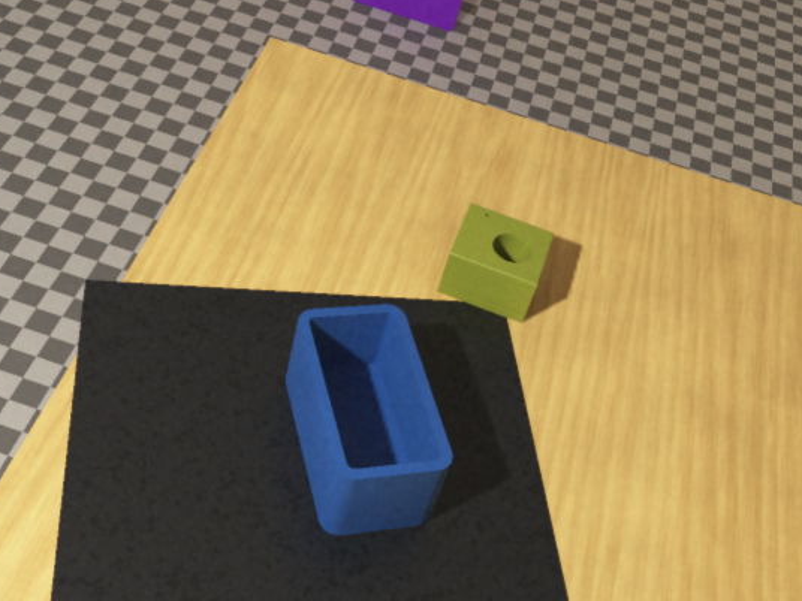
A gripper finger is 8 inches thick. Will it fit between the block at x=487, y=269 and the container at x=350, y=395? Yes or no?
no

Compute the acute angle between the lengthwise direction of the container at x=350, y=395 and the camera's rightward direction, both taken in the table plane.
75 deg

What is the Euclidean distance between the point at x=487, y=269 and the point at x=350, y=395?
6 inches

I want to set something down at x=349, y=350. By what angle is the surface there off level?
90 deg

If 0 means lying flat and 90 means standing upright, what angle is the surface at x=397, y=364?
90 deg

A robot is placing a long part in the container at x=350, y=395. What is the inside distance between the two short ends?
5 inches

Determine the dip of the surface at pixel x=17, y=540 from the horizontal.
0 deg

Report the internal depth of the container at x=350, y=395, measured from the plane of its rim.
2 inches

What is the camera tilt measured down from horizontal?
46 deg

